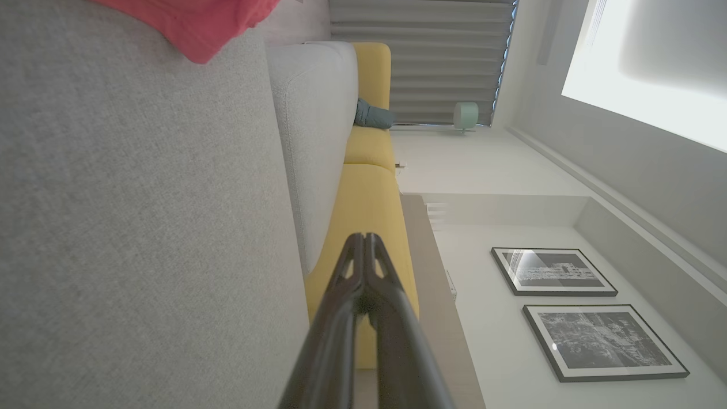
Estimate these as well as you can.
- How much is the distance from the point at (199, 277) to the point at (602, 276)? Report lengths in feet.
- About 7.4 feet, straight-line.
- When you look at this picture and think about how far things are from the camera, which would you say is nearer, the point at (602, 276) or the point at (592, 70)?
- It looks like the point at (602, 276) is nearer.
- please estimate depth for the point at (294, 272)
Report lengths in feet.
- It's about 1.5 feet away.
